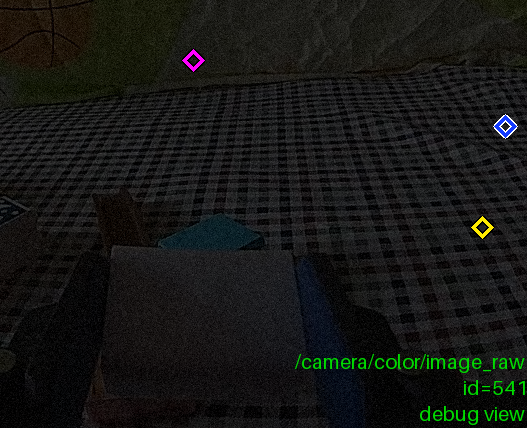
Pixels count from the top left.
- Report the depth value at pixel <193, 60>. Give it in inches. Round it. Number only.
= 19
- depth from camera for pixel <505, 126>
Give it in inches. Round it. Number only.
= 15
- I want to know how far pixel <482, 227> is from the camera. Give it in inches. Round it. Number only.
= 11
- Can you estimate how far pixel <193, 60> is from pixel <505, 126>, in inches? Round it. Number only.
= 12
